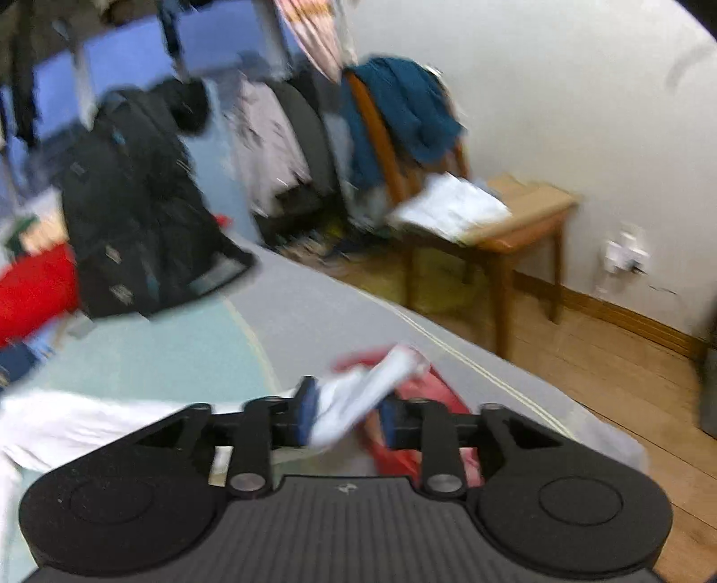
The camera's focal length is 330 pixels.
the spot at pixel (205, 44) rearward offset from the spot at pixel (441, 299) (centimeters):
61.1
depth of the spot at pixel (518, 322) (centimeters):
101.0
est. distance the spot at pixel (205, 44) to the spot at pixel (441, 299) (centimeters):
255.7
the spot at pixel (241, 272) depth value (centimeters):
50.4
depth reading for the spot at pixel (426, 45) (centimeters):
99.1
the spot at pixel (75, 309) observed depth (centimeters):
61.1
depth of the spot at pixel (238, 130) (centimeters):
167.6
